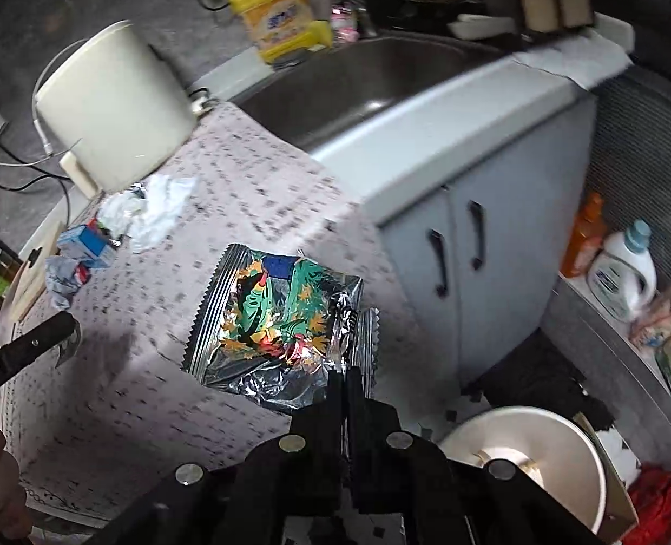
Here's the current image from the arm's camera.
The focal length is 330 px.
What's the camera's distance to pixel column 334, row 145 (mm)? 303 mm
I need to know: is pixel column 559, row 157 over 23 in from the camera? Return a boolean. False
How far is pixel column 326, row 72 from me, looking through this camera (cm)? 55.7 cm
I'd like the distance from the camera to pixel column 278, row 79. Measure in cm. 54.0 cm
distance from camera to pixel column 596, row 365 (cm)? 70.2 cm
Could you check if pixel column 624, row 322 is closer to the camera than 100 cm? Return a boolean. True
